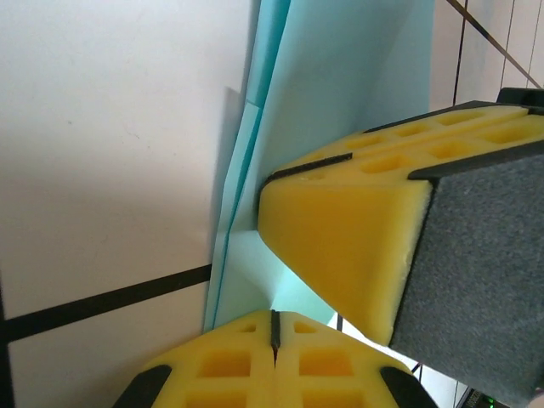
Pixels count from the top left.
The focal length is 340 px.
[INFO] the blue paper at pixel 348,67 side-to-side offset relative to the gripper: right: 2.4 centimetres
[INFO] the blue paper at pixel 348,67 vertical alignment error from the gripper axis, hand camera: up: 6.4 centimetres
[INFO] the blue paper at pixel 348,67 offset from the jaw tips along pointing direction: 4.7 centimetres
